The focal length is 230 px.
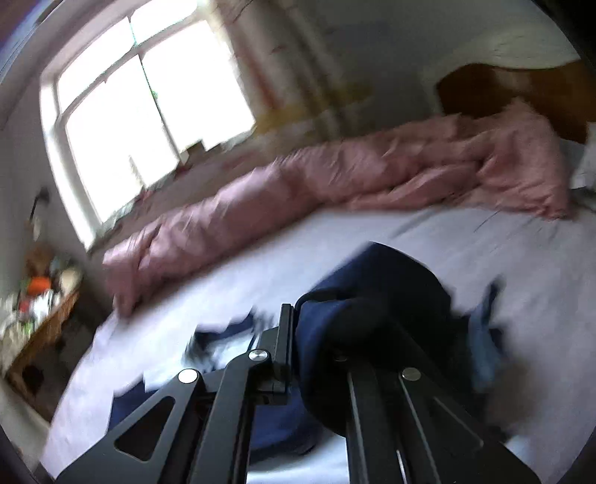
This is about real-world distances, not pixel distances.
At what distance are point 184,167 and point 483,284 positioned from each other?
3.750 feet

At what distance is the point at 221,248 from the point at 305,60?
31.69 inches

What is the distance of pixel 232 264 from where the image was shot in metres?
0.68

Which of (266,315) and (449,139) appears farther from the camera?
(449,139)

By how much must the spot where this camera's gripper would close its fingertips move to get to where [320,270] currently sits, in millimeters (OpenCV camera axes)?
(44, 2, 330)

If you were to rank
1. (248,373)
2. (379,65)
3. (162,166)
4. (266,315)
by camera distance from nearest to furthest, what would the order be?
(248,373) → (266,315) → (379,65) → (162,166)

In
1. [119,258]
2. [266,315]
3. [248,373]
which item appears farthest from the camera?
[119,258]

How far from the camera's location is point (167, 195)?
0.96 metres

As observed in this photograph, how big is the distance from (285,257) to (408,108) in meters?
1.05

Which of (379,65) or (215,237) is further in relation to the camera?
(379,65)

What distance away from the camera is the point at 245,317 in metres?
0.40

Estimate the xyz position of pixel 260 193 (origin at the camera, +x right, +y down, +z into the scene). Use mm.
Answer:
(-122, -189, 737)

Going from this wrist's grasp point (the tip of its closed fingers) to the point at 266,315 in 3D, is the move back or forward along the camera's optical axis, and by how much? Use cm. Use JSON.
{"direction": "forward", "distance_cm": 27.3}

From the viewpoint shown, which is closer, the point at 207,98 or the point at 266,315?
the point at 266,315

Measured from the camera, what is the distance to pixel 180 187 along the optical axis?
0.95 m

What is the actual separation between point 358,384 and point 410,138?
0.70 metres

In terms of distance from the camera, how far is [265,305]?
429mm

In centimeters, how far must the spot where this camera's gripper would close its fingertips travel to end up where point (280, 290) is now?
32.8

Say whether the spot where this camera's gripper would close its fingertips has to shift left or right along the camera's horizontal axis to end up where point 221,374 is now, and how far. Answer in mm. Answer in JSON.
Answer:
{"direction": "left", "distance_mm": 28}

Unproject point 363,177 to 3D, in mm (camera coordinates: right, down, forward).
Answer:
(180, -199, 585)

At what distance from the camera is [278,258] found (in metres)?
0.58

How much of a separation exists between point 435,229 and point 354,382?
1.417ft

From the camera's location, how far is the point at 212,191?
3.206 ft

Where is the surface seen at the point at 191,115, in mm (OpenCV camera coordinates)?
(-565, -724, 978)

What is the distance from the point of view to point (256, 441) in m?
0.19

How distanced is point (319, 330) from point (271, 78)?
3.142ft

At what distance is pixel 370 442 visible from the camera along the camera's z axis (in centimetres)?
4.0
